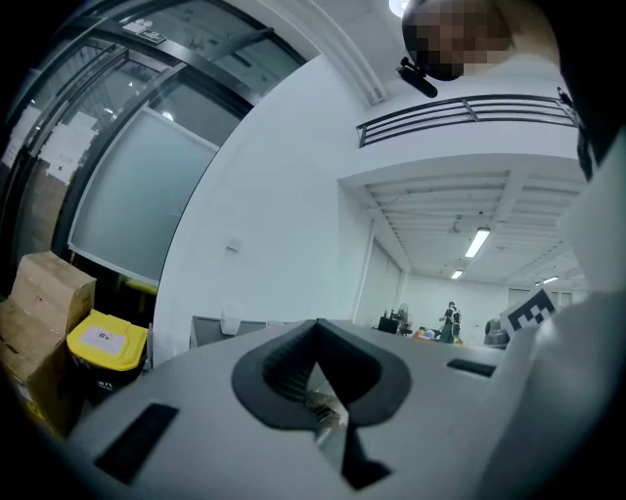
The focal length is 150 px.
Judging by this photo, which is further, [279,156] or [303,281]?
[303,281]

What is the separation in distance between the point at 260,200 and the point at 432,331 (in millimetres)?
6211

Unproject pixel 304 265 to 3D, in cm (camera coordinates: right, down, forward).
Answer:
(-8.5, 15.1, 135.1)

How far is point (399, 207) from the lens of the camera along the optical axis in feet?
6.983

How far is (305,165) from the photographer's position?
4.151 feet

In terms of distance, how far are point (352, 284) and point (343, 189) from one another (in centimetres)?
128.6

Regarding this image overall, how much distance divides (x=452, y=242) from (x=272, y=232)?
348.8cm

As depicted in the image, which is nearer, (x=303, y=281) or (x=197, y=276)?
(x=197, y=276)

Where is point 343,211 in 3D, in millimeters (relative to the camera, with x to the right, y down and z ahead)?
(362, -454, 1742)

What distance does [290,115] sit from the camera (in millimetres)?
1086

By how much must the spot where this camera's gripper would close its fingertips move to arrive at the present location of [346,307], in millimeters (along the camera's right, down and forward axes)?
(450, 763, 1851)

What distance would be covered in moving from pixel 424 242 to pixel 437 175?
7.050 ft

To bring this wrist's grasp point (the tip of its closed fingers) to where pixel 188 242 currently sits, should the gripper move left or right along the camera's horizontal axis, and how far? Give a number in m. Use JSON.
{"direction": "left", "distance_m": 0.718}

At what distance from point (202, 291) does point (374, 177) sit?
1.770m

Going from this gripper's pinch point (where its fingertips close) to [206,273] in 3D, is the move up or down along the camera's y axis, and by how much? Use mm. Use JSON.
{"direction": "down", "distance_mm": 100}

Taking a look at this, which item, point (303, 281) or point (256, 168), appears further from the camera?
point (303, 281)

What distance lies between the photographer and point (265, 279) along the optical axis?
3.534ft

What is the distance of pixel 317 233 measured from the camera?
1441mm

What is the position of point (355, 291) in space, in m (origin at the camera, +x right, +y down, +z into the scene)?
(0.620, 0.639, 2.116)

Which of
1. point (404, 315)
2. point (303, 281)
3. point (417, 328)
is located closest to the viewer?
point (303, 281)

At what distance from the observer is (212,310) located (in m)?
0.807

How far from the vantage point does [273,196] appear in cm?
107.2

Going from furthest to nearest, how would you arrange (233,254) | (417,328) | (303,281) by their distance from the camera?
(417,328) > (303,281) > (233,254)

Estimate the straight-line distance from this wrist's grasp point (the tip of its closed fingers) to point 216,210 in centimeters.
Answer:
96.1

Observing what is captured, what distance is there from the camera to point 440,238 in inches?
98.58

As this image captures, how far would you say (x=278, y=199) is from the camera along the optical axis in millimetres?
1106

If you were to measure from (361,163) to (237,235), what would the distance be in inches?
55.98
